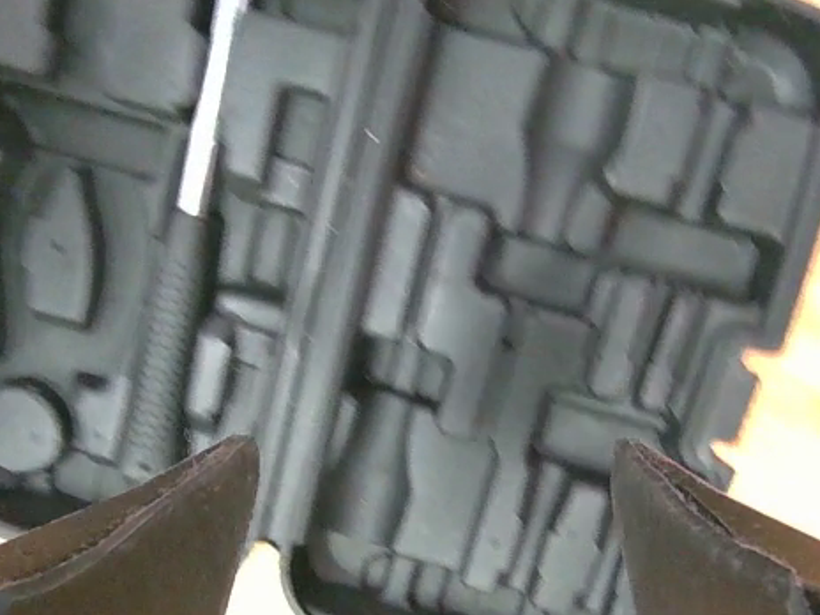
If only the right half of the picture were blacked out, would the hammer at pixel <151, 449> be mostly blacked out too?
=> No.
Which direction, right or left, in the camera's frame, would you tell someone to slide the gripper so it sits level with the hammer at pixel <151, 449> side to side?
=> Left.
